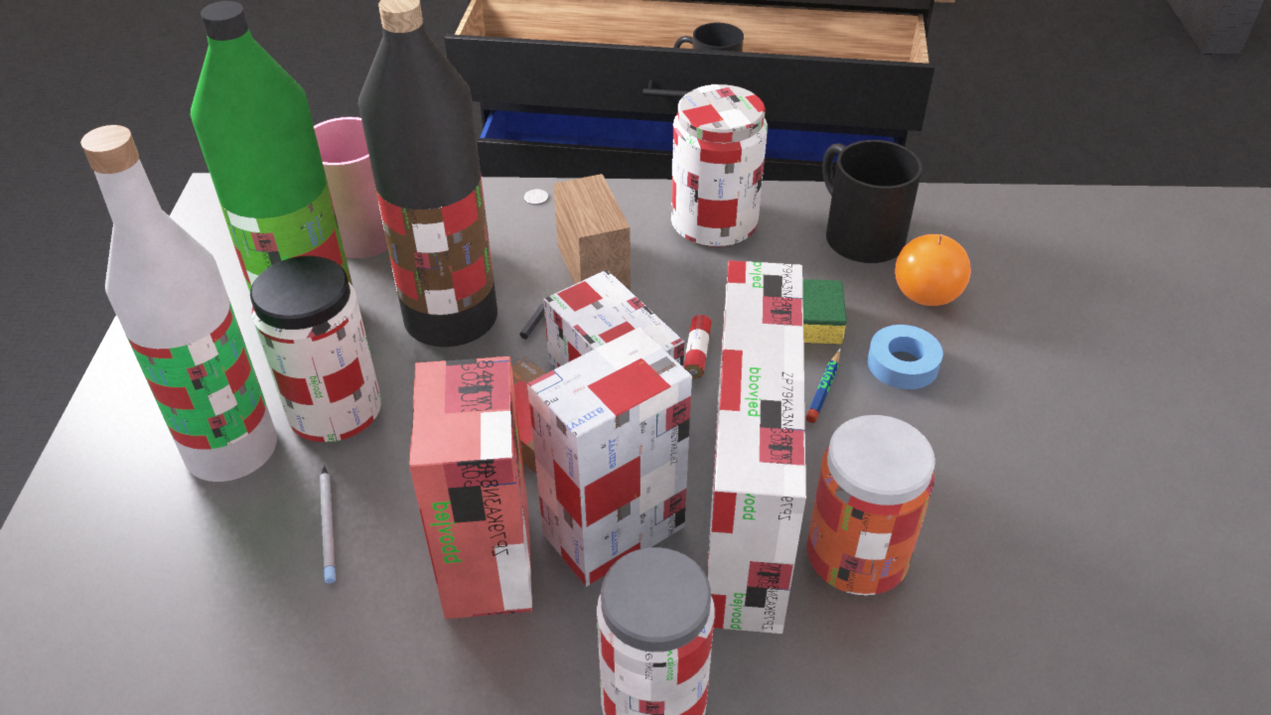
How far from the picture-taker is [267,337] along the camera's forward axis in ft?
2.71

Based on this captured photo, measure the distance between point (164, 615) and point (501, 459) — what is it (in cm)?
31.3

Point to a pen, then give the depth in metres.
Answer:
(327, 527), 0.839 metres

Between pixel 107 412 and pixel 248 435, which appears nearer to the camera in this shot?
pixel 248 435

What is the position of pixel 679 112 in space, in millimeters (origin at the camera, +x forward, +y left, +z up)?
(1019, -41, 229)

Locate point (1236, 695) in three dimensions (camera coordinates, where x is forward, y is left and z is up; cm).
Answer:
(74.7, -41.2, -23.2)

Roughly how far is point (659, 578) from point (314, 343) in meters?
0.34

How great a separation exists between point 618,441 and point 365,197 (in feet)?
1.48

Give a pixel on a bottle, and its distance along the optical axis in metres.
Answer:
[179,322], 0.764 metres

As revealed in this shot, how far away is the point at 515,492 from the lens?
0.70m

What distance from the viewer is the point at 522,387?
91.3cm

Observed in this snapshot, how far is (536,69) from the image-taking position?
172.9 centimetres

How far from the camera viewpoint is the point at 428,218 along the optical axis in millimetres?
890

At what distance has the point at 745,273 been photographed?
820 mm

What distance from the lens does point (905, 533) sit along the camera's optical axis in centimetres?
75.1

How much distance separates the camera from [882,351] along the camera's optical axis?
960 mm

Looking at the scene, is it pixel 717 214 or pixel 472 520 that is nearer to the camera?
pixel 472 520

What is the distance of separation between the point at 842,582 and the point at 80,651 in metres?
0.55

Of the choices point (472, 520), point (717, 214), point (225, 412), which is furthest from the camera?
point (717, 214)
